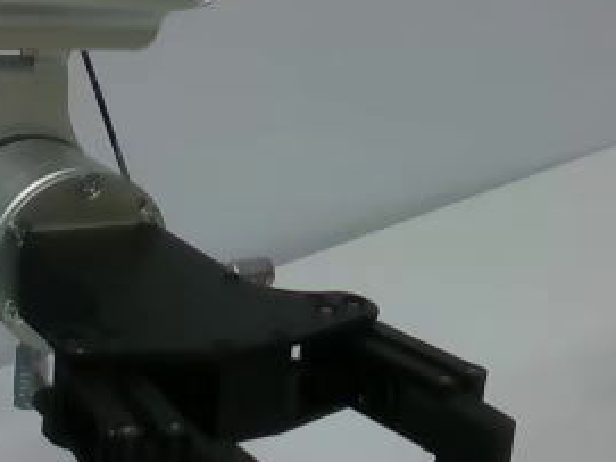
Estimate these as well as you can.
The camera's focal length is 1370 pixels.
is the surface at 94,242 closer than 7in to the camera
no

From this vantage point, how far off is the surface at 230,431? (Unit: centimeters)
around 34.9cm

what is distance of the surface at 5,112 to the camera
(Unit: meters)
around 0.431m

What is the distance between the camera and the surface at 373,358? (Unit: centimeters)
around 36.7cm

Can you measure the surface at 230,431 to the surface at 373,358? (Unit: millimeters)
around 44mm

